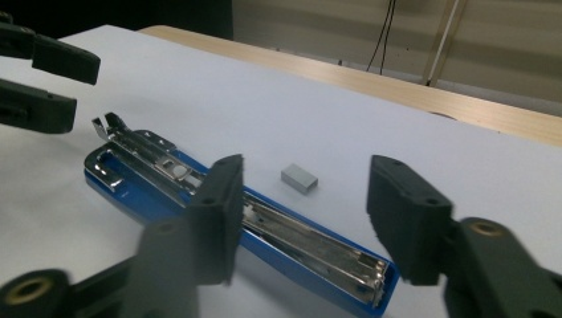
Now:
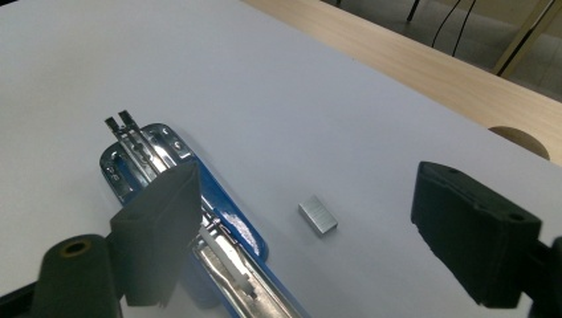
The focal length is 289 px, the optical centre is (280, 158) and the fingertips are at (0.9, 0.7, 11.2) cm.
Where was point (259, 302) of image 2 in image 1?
[266, 223]
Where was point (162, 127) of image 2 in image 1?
[144, 132]
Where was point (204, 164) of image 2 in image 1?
[188, 155]
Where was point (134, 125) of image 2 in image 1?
[121, 126]
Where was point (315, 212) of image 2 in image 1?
[296, 174]
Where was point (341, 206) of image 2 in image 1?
[316, 170]
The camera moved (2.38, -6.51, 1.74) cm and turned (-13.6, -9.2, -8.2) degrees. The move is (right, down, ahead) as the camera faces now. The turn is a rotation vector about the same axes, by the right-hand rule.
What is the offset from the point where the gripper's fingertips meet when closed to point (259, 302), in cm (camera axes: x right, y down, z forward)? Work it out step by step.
Match in image 1: (266, 223)
Lens distortion: small
Without the rotation = (266, 223) rotated by (13.6, 9.2, 8.2) degrees = (308, 154)
Parallax in y = 154 - 302 = -148 px
Pixels from centre = 154 - 158 = -4 px
Depth = (focal length × move down - pixels from centre × move ahead) / parallax = (289 × (-6.51) - (-4) × 1.74) / (-148) = (-1881.39 - (-6.96)) / (-148) = -1874.43 / (-148) = 12.7 cm
Right of the camera = (x - centre x) × depth / focal length = (259 - 280) × 12.7 / 289 = -0.9 cm
Down from the camera = (y - centre y) × depth / focal length = (302 - 158) × 12.7 / 289 = 6.3 cm
Offset = (right, down, depth) - fingertips = (-0.9, 6.3, 12.7) - (0.9, 0.7, 11.2) = (-1.8, 5.6, 1.5) cm
Would the fingertips close on that exact spot? no
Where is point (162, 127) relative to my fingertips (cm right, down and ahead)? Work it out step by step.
Match in image 1: (144, 132)
Lens distortion: small
Without the rotation = (144, 132) rotated by (13.6, 9.2, 8.2) degrees = (201, 48)
Parallax in y = 48 - 127 = -79 px
Pixels from centre = 48 - 158 = -110 px
Depth = (focal length × move down - pixels from centre × move ahead) / parallax = (289 × (-6.51) - (-110) × 1.74) / (-79) = (-1881.39 - (-191.4)) / (-79) = -1689.99 / (-79) = 21.4 cm
Right of the camera = (x - centre x) × depth / focal length = (162 - 280) × 21.4 / 289 = -8.7 cm
Down from the camera = (y - centre y) × depth / focal length = (127 - 158) × 21.4 / 289 = -2.3 cm
Offset = (right, down, depth) - fingertips = (-8.7, -2.3, 21.4) - (0.9, 0.7, 11.2) = (-9.6, -3.0, 10.2) cm
Would the fingertips close on that exact spot? no
